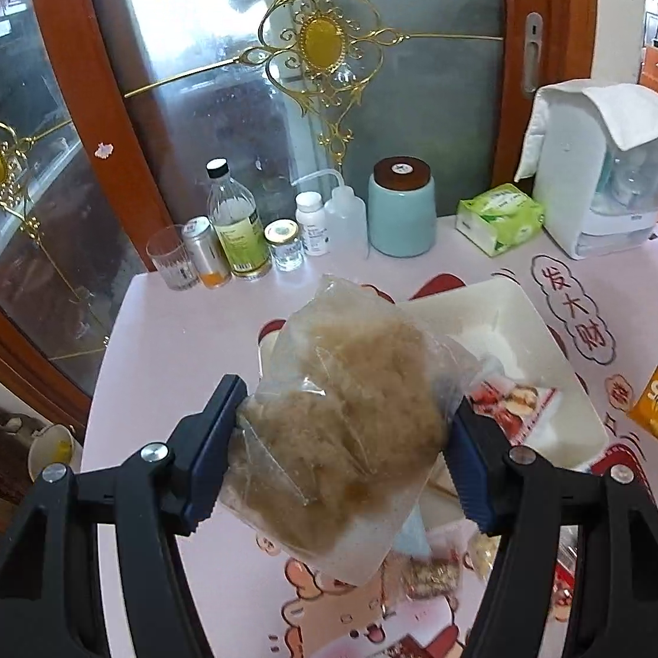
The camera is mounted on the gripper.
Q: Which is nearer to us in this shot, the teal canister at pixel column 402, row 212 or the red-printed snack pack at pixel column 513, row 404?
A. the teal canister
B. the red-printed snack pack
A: B.
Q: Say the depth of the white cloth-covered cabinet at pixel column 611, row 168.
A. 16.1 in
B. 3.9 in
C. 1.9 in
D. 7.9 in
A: A.
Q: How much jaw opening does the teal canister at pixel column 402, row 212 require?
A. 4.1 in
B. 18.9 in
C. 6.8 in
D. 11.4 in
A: A.
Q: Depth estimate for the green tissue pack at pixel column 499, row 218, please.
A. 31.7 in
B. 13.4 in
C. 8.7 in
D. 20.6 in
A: D.
